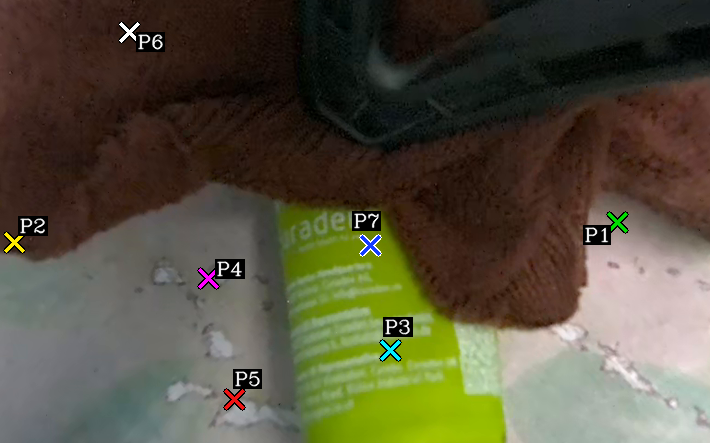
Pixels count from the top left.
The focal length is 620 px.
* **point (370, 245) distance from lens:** 3.5 inches
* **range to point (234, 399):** 4.3 inches
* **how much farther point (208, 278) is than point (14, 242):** 1.2 inches
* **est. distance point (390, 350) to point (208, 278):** 1.7 inches
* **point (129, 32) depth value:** 3.0 inches
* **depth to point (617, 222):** 4.3 inches
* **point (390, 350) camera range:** 3.4 inches
